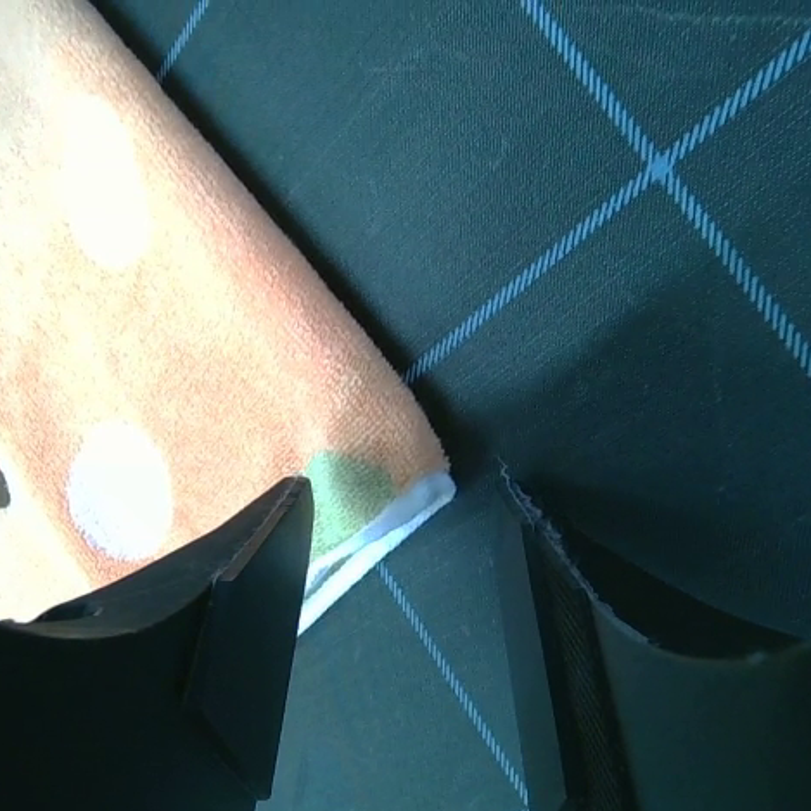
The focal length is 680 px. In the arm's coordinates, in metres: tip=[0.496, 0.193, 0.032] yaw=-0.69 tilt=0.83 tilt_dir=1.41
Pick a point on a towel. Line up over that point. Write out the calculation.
Towel: pixel (104, 353)
Going straight down, the gripper lands at: (405, 492)
Error right in the image ~ -0.109 m
Error up in the image ~ 0.025 m
Image right, in the arm's axes = (cos(yaw), sin(yaw)) = (cos(-0.69), sin(-0.69)) = (0.771, -0.637)
Image up, in the arm's axes = (-sin(yaw), cos(yaw)) = (0.637, 0.771)
Move = error right * image right + error up * image up = -0.109 * (0.771, -0.637) + 0.025 * (0.637, 0.771) = (-0.068, 0.089) m
Target = tip + move = (0.496, 0.193) + (-0.068, 0.089) = (0.428, 0.282) m
Length of the move = sqrt((-0.068)**2 + 0.089**2) = 0.112 m
Lined up to begin with (within 0.02 m)? 0.112 >= 0.02, so no
